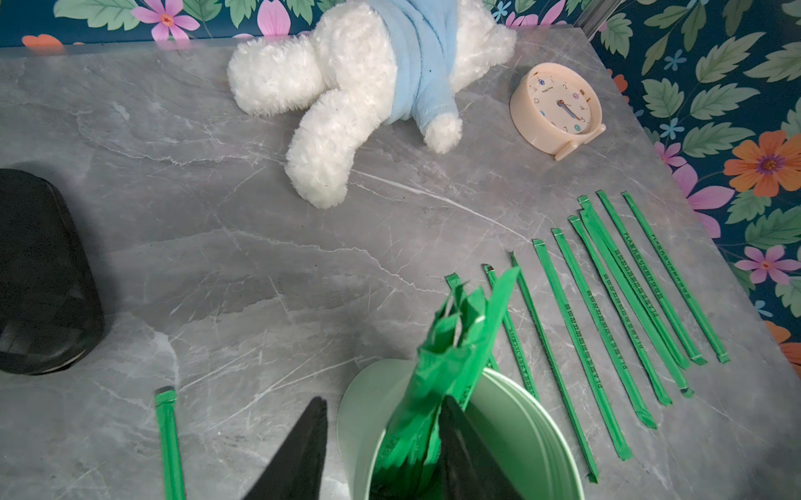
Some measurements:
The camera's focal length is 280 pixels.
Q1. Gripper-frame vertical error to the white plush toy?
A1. 10.1 cm up

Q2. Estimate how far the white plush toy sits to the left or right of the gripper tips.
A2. 2.1 cm to the left

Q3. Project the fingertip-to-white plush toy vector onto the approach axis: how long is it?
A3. ~24.2 cm

